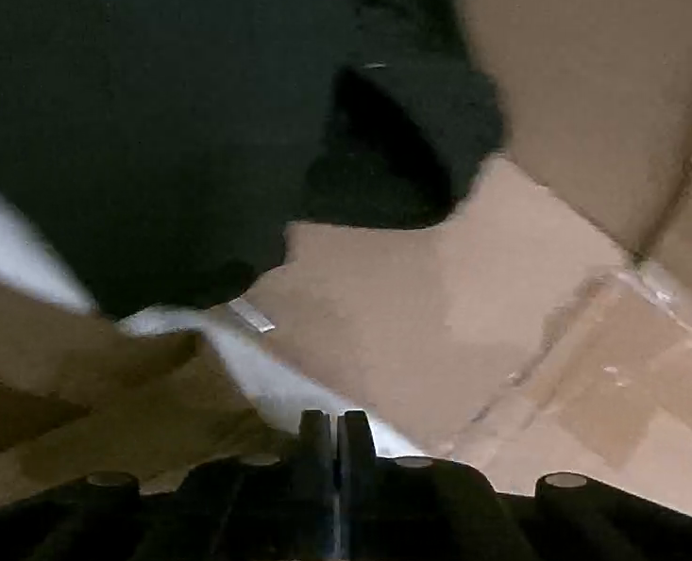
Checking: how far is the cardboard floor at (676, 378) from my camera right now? roughly 200 millimetres
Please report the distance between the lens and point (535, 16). roughly 197 millimetres
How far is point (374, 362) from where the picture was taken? roughly 203 millimetres
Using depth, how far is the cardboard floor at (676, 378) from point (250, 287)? roughly 135 millimetres
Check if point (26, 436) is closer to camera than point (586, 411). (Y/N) Y
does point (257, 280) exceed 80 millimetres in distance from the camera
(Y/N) Y
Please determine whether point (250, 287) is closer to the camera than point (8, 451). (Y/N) N
